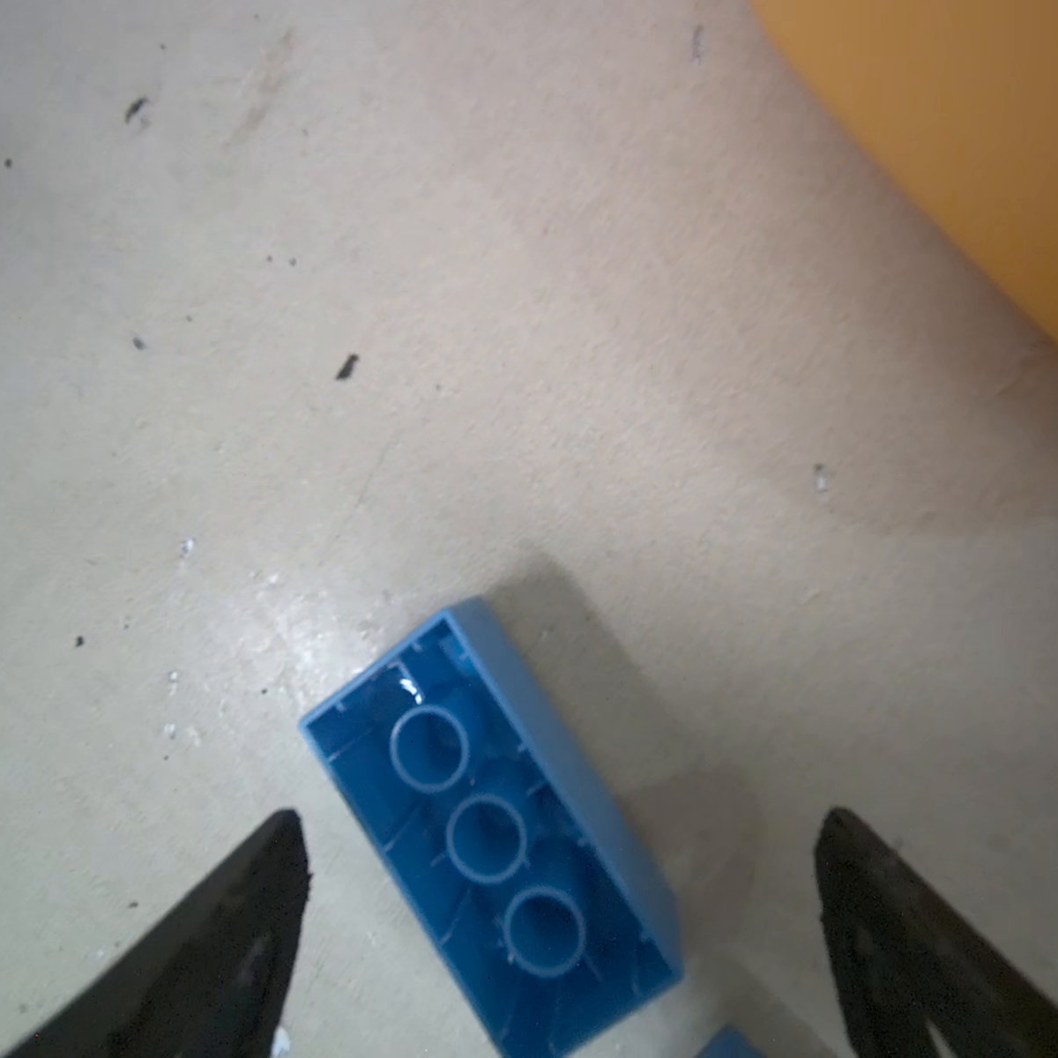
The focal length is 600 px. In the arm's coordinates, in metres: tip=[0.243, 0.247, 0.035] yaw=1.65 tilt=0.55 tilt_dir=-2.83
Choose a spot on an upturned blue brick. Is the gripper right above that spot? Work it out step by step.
Upturned blue brick: at (494, 843)
Spot straight below the gripper: (556, 855)
Gap right in the picture ≈ -0.011 m
Gap up in the picture ≈ 0.001 m
Picture right, in the arm's axes = (cos(yaw), sin(yaw)) = (cos(1.65), sin(1.65)) = (-0.079, 0.997)
Picture up, in the arm's axes = (-sin(yaw), cos(yaw)) = (-0.997, -0.079)
Move = gap right × picture right + gap up × picture up = -0.011 × (-0.079, 0.997) + 0.001 × (-0.997, -0.079) = (0.000, -0.011) m
Target = tip + move = (0.243, 0.247) + (0.000, -0.011) = (0.243, 0.236) m
Distance to move = √(0.000² + (-0.011)²) = 0.011 m
Lined up (within 0.02 m)? 0.011 < 0.02, so yes
